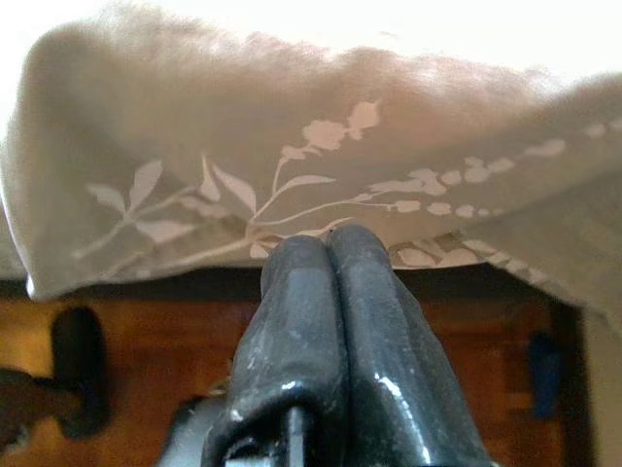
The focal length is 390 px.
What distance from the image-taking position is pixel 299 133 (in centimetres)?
17.1

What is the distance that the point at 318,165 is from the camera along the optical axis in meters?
0.189

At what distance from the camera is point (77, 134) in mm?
174

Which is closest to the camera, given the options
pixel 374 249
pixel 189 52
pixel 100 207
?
pixel 374 249

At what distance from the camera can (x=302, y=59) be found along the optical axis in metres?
0.145

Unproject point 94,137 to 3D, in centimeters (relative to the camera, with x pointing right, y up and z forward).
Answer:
(-9.8, 4.2, 17.7)

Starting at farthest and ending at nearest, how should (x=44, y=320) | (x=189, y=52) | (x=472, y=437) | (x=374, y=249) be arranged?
(x=44, y=320) > (x=189, y=52) > (x=374, y=249) > (x=472, y=437)

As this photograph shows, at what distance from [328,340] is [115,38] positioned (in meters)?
0.139

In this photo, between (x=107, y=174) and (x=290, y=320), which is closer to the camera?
(x=290, y=320)

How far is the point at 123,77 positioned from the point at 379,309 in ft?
0.451

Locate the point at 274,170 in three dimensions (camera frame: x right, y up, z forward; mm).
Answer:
(-17, 29, 191)

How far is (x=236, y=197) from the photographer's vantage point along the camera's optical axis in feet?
0.678

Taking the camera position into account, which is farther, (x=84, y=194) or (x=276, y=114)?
(x=84, y=194)

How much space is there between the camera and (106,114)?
0.544 ft

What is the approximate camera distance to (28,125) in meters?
0.162

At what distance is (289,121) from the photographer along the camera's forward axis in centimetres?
16.3

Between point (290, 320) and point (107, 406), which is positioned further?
point (107, 406)

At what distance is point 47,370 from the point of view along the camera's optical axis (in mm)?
627

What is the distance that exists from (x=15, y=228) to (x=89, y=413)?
550 millimetres

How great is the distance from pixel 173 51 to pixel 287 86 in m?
0.041

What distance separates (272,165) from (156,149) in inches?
2.13

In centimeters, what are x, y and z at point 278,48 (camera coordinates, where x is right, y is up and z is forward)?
(-1.2, 6.7, 14.4)
